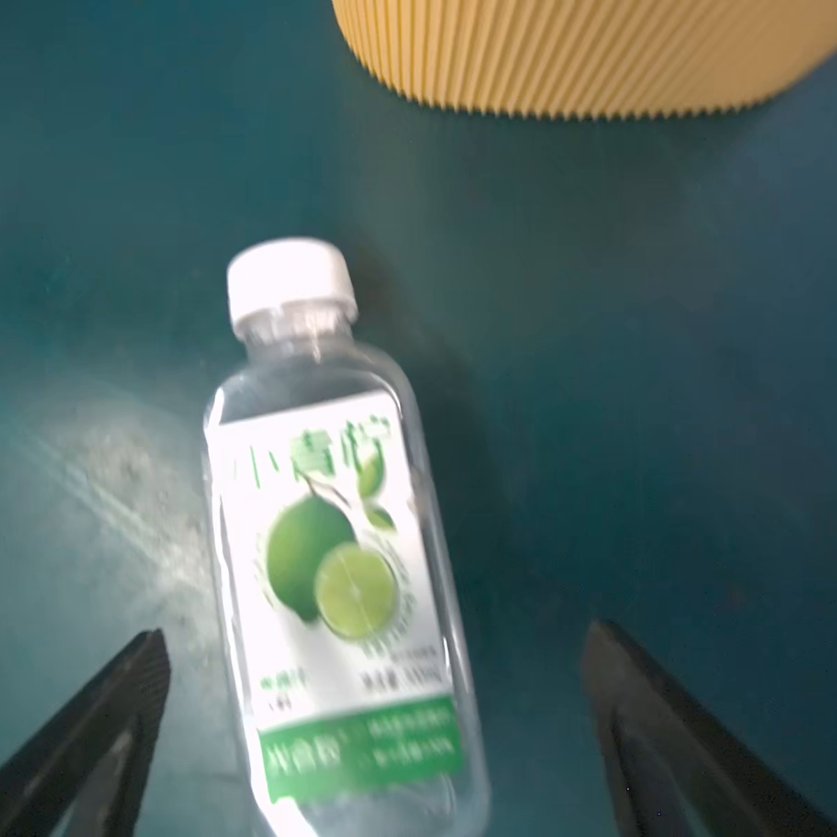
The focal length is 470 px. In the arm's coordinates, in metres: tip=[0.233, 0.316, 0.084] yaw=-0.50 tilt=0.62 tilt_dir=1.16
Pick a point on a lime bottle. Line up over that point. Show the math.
Lime bottle: pixel (335, 582)
Spot straight below the gripper: (361, 617)
Gap right in the picture ~ -0.007 m
Gap up in the picture ~ 0.008 m
Picture right, in the arm's axes = (cos(yaw), sin(yaw)) = (cos(-0.50), sin(-0.50)) = (0.878, -0.479)
Picture up, in the arm's axes = (-sin(yaw), cos(yaw)) = (0.479, 0.878)
Move = gap right * picture right + gap up * picture up = -0.007 * (0.878, -0.479) + 0.008 * (0.479, 0.878) = (-0.002, 0.010) m
Goal = tip + move = (0.233, 0.316) + (-0.002, 0.010) = (0.231, 0.326) m
Distance to move = sqrt((-0.002)**2 + 0.010**2) = 0.010 m
Lined up before moving (within 0.02 m)? 0.010 < 0.02, so yes
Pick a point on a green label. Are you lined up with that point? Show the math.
Green label: pixel (395, 745)
Spot straight below the gripper: (361, 617)
Gap right in the picture ~ 0.008 m
Gap up in the picture ~ -0.027 m
Picture right, in the arm's axes = (cos(yaw), sin(yaw)) = (cos(-0.50), sin(-0.50)) = (0.878, -0.479)
Picture up, in the arm's axes = (-sin(yaw), cos(yaw)) = (0.479, 0.878)
Move = gap right * picture right + gap up * picture up = 0.008 * (0.878, -0.479) + (-0.027) * (0.479, 0.878) = (-0.006, -0.028) m
Goal = tip + move = (0.233, 0.316) + (-0.006, -0.028) = (0.227, 0.288) m
Distance to move = sqrt((-0.006)**2 + (-0.028)**2) = 0.029 m
Lined up (within 0.02 m)? 0.029 >= 0.02, so no
